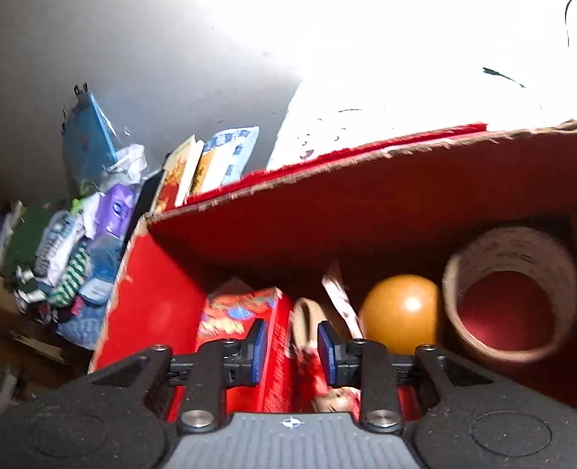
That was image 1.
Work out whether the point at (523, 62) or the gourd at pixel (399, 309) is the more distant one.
the point at (523, 62)

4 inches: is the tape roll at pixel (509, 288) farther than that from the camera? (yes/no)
yes

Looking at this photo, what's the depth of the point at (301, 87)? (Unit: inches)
20.0 inches

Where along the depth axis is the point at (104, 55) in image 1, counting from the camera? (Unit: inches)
20.2 inches

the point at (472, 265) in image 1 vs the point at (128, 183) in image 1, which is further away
the point at (128, 183) in image 1

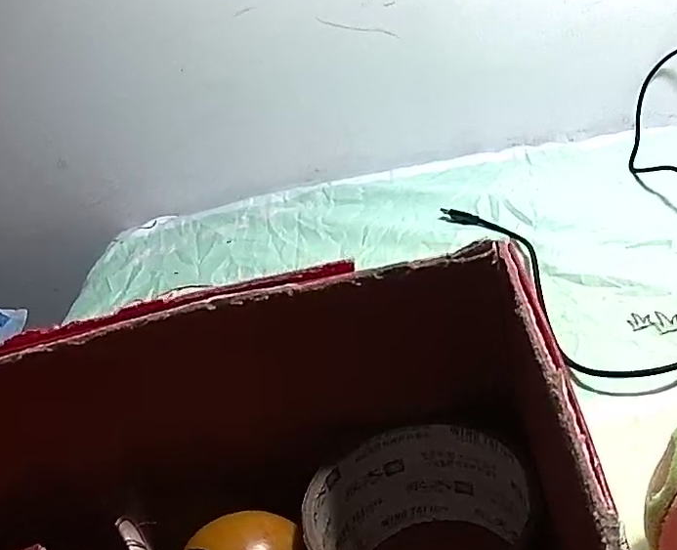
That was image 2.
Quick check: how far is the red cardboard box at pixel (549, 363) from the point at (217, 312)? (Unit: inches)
4.7 inches

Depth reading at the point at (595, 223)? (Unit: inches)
19.2 inches

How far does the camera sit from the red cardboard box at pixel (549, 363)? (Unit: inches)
7.3 inches

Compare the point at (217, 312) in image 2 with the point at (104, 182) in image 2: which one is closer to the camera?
the point at (217, 312) in image 2

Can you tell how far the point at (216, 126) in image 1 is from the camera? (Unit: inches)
25.8 inches

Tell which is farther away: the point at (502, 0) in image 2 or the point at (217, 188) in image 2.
the point at (217, 188) in image 2

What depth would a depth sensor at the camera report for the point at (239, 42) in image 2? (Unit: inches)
22.9 inches

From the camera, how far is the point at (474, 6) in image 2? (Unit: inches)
22.2 inches

